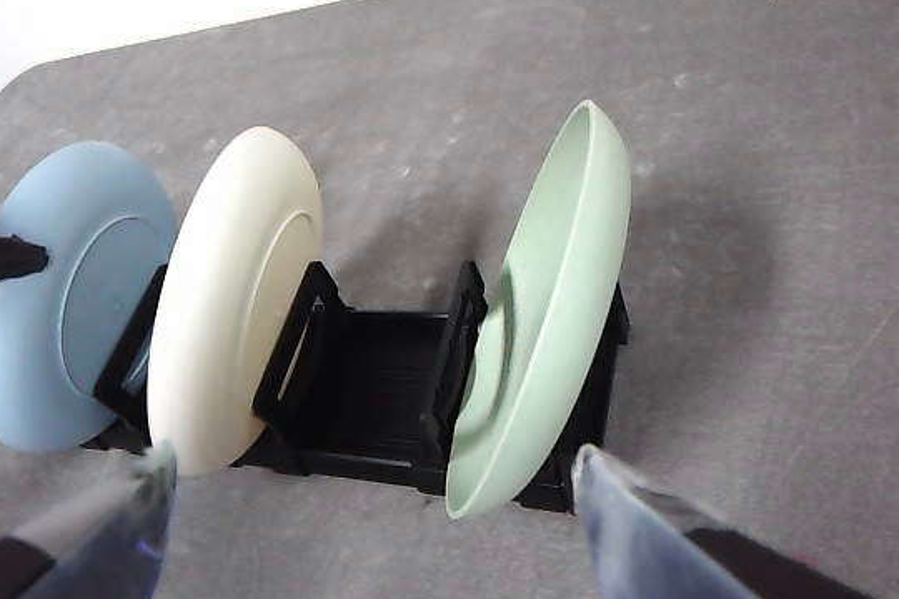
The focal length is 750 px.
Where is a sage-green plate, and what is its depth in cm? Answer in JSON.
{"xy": [578, 205], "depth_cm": 26.1}
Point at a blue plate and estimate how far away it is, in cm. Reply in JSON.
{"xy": [42, 333], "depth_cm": 42.0}
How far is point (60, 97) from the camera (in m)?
0.91
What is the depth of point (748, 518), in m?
0.35
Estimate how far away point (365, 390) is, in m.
0.48
